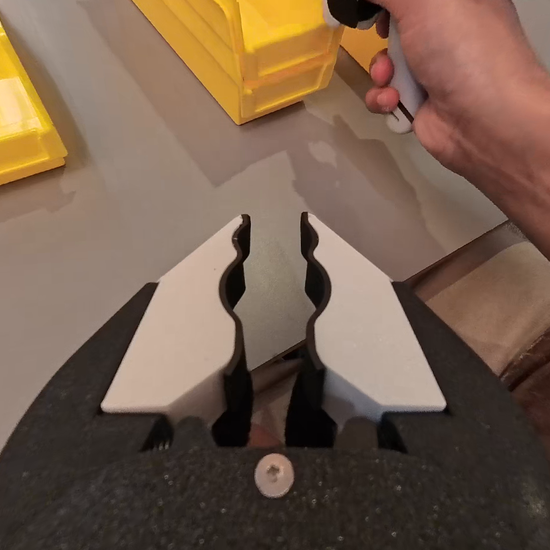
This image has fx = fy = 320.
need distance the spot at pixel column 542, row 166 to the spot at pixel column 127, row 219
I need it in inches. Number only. 10.3
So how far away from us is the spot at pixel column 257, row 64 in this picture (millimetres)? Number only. 230
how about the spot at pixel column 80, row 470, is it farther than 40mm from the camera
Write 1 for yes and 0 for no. 1
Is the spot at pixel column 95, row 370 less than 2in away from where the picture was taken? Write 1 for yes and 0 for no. 0
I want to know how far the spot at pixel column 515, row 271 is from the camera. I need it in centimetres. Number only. 31.3
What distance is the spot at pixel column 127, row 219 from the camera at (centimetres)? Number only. 24.4
